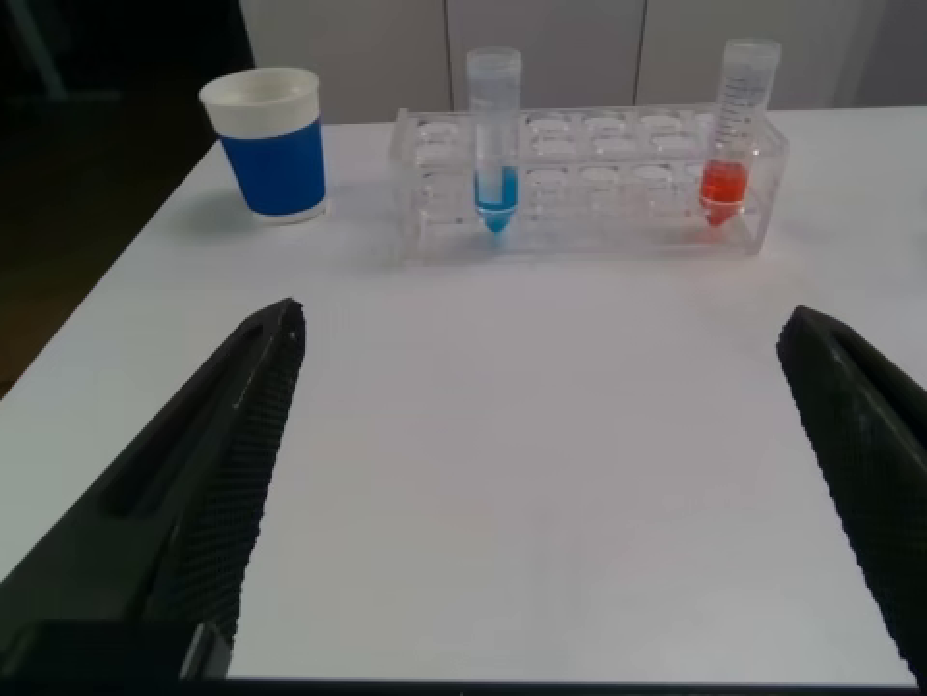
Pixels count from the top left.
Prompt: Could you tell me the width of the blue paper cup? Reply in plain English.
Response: Roughly 2.5 in.

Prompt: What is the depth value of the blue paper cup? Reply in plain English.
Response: The camera is 16.3 in from the blue paper cup.

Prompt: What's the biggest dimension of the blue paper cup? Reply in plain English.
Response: Roughly 4.3 in.

